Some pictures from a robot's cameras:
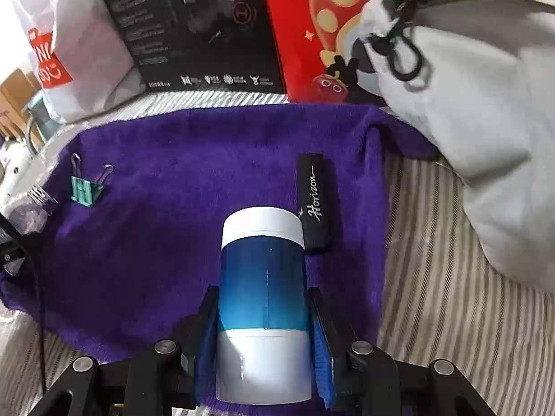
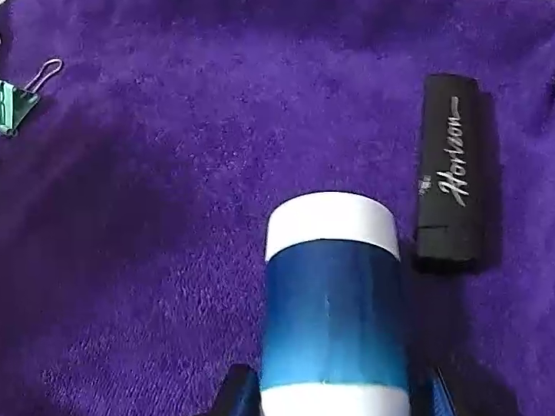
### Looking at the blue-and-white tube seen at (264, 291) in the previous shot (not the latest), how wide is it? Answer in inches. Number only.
1.3

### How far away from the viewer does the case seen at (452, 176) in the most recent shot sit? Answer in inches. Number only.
5.7

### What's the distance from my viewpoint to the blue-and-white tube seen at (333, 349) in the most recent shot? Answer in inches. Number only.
3.9

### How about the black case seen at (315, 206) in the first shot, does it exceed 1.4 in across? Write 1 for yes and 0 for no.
0

